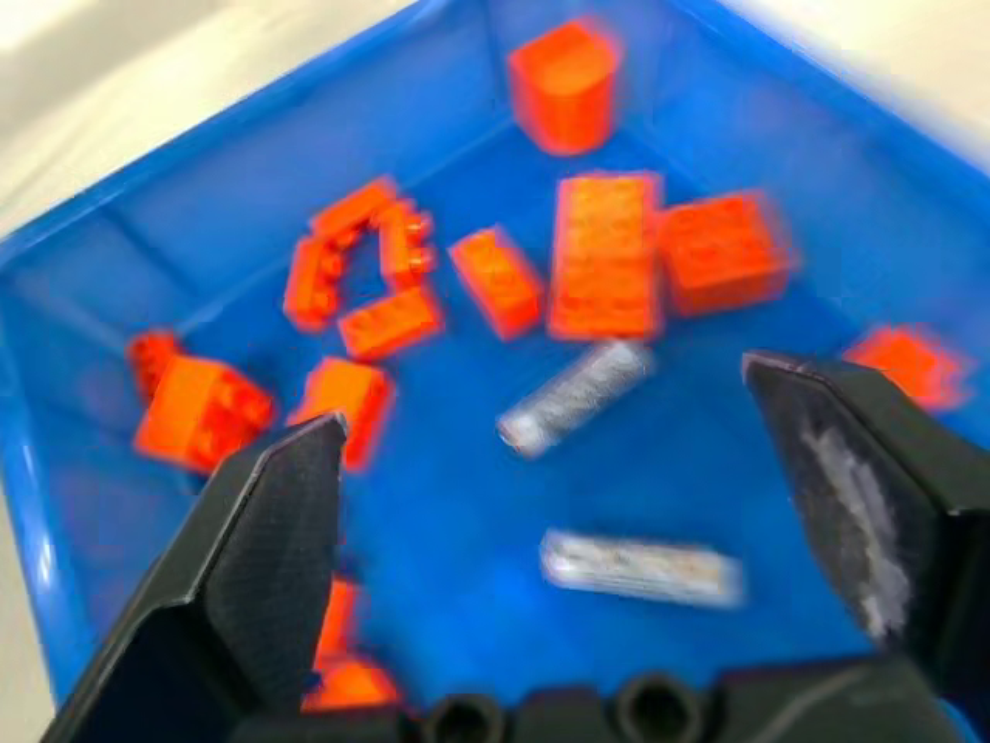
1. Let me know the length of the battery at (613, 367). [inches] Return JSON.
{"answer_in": 2.1}
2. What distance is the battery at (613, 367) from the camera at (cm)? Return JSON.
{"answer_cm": 19.7}
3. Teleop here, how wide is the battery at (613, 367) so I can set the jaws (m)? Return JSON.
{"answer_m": 0.017}
